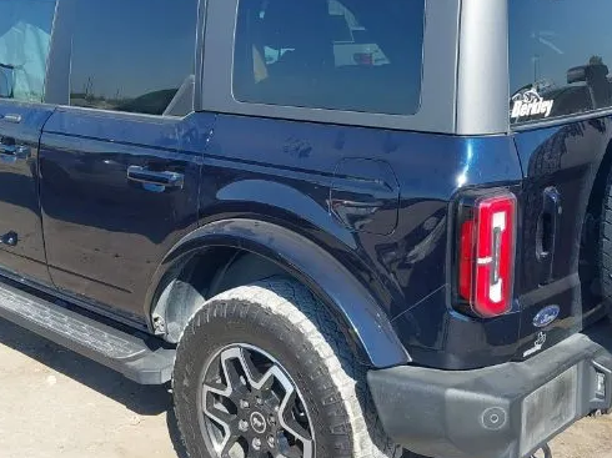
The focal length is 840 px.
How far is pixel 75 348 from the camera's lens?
11.3 feet

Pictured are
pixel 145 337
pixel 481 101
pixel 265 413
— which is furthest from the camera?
pixel 145 337

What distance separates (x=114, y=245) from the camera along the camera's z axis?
3.31 metres

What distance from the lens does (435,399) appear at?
2.44 meters

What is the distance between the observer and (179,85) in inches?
122

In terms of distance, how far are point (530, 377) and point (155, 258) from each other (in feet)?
4.65

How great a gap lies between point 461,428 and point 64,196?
1900mm

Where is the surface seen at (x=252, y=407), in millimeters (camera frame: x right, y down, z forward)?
(-180, 601, 2884)

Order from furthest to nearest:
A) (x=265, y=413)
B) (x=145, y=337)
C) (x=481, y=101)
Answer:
1. (x=145, y=337)
2. (x=265, y=413)
3. (x=481, y=101)

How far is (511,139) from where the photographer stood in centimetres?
241

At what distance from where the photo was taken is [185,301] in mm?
3238

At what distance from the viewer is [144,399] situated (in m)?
4.06

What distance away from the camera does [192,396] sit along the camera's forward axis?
3.06m

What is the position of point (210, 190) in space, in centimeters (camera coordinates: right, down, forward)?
(-33, -13, 288)

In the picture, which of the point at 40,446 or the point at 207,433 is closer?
the point at 207,433

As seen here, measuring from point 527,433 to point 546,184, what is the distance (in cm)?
73

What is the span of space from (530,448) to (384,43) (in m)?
1.27

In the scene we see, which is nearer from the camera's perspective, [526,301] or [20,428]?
[526,301]

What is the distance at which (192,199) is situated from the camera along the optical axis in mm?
2948

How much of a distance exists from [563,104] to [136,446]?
225 centimetres

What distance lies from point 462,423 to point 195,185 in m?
1.20

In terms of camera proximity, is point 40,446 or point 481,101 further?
point 40,446

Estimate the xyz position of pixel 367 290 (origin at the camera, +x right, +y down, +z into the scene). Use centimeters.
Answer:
(18, 18, 254)
